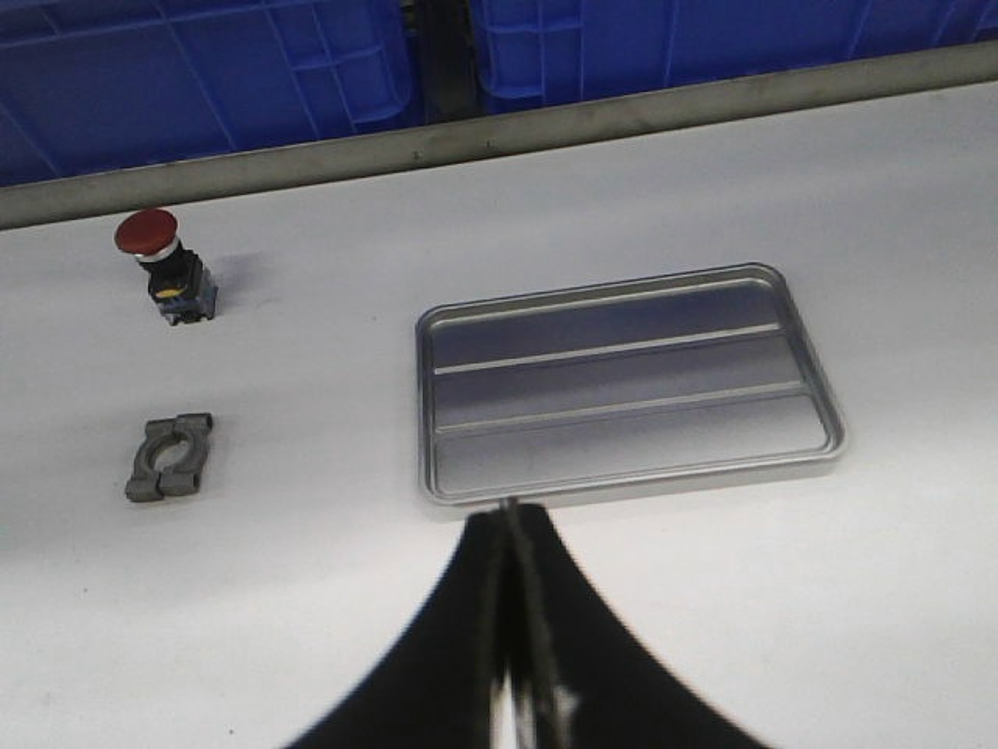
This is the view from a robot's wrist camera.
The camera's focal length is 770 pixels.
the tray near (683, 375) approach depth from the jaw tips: 32 centimetres
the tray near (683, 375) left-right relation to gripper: Right
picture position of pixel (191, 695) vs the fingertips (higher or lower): Lower
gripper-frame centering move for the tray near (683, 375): Right by 11 centimetres, down by 10 centimetres
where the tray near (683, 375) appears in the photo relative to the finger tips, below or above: Above
